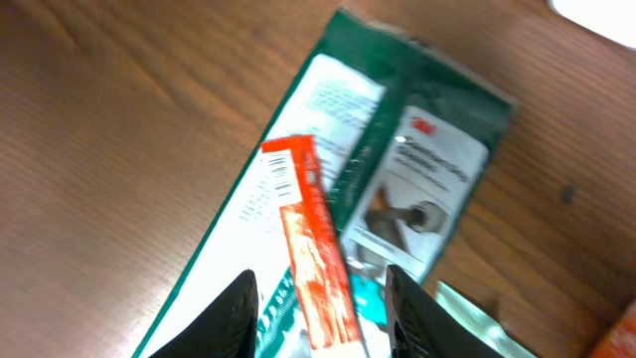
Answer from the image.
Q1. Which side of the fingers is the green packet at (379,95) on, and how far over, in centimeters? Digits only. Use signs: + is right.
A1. 4.0

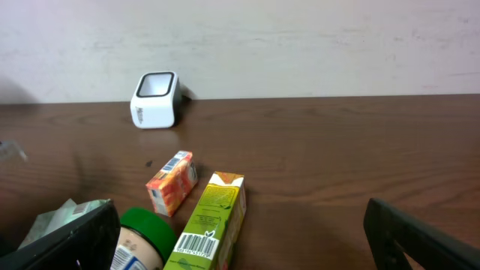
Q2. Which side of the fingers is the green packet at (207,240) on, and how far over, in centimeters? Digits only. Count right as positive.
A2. -2.6

